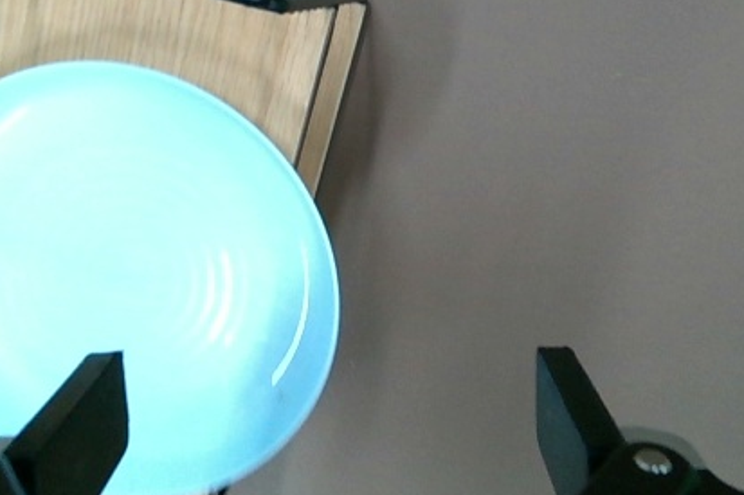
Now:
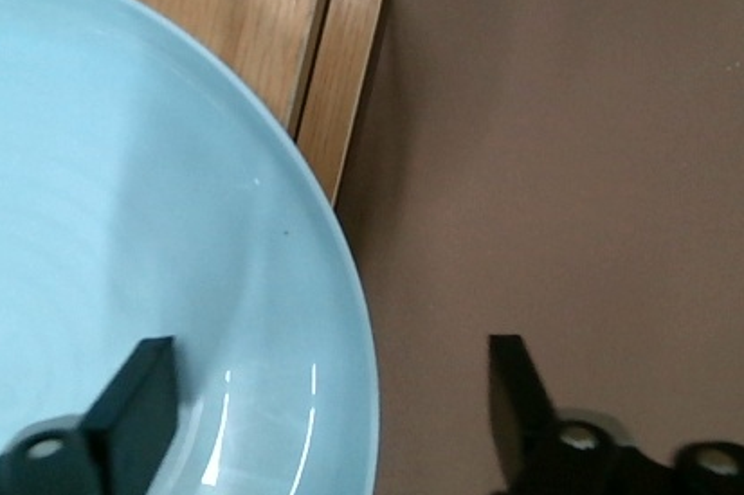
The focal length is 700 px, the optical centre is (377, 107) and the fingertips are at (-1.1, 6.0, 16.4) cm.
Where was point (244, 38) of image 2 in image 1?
[271, 105]
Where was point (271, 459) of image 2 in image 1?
[282, 330]
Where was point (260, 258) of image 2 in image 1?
[279, 227]
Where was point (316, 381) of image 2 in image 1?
[307, 291]
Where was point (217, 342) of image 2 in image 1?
[254, 269]
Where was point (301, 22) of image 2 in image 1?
[304, 98]
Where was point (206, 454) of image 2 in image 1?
[247, 325]
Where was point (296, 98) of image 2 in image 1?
[299, 140]
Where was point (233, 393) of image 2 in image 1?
[263, 294]
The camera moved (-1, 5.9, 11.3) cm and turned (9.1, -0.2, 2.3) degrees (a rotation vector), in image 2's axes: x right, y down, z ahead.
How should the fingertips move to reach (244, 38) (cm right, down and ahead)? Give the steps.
Same point in image 1: (271, 105)
Lens distortion: small
With the camera's turn undone = (271, 105) rotated by (-9.1, 0.2, -2.3) degrees = (274, 221)
Parallax in y = 221 - 38 = 183 px
Pixels from centre = 221 - 107 = 114 px
Depth = (focal length * move down - pixels from centre * move ahead) / parallax = (700 * 5.9 - 114 * 11.3) / 183 = (4130 - 1288.2) / 183 = 2841.8 / 183 = 15.5 cm
Right of the camera = (x - centre x) * depth / focal length = (244 - 377) * 15.5 / 700 = -2.9 cm
Down from the camera = (y - centre y) * depth / focal length = (38 - 107) * 15.5 / 700 = -1.5 cm
From the fingertips = (right, down, depth) - fingertips = (-2.9, -1.5, 15.5) - (-1.1, 6.0, 16.4) = (-1.8, -7.5, -0.9) cm
Between the fingers? no
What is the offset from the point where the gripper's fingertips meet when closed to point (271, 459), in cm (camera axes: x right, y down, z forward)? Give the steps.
Same point in image 1: (282, 330)
Lens distortion: small
With the camera's turn undone = (282, 330) rotated by (-9.1, 0.2, -2.3) degrees = (290, 464)
Parallax in x = 290 - 271 = 19 px
Pixels from centre = 290 - 377 = -87 px
Depth = (focal length * move right - pixels from centre * move ahead) / parallax = (700 * (-1) - (-87) * 11.3) / 19 = (-700 - (-983.1)) / 19 = 283.1 / 19 = 14.9 cm
Right of the camera = (x - centre x) * depth / focal length = (271 - 377) * 14.9 / 700 = -2.3 cm
Down from the camera = (y - centre y) * depth / focal length = (459 - 107) * 14.9 / 700 = 7.5 cm
From the fingertips = (right, down, depth) - fingertips = (-2.3, 7.5, 14.9) - (-1.1, 6.0, 16.4) = (-1.2, 1.5, -1.5) cm
Between the fingers? maybe
